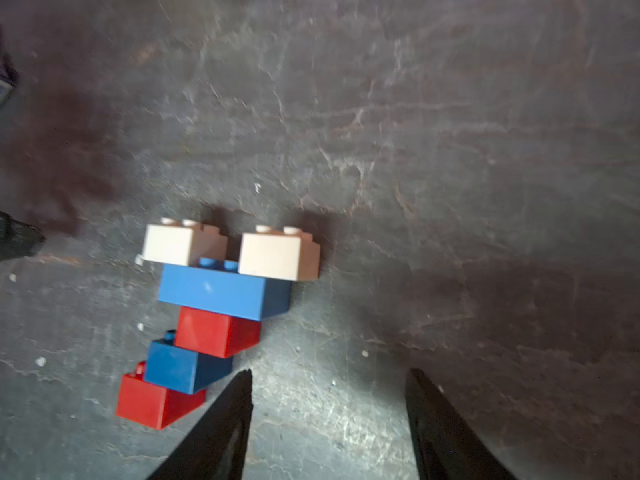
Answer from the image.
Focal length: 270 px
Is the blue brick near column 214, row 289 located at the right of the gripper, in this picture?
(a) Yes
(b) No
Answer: b
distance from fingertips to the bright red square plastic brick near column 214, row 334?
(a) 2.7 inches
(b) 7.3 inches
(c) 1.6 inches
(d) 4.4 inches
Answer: a
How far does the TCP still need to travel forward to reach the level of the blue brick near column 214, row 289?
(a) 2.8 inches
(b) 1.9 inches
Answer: b
